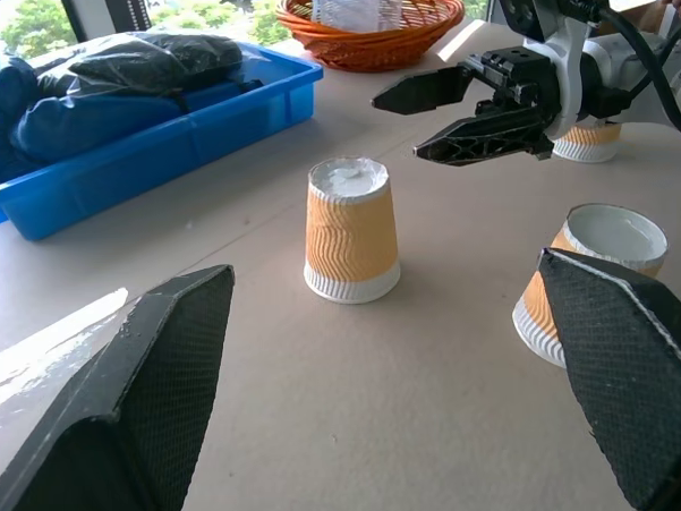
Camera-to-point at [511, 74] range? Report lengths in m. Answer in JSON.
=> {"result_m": 0.26}
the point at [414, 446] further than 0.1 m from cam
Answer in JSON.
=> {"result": true}
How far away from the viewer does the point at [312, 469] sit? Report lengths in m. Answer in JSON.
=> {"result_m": 0.23}
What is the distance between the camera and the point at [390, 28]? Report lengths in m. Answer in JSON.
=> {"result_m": 0.69}
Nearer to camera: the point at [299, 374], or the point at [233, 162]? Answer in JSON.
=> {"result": "point at [299, 374]"}
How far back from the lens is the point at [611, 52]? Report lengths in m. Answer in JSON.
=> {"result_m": 0.27}
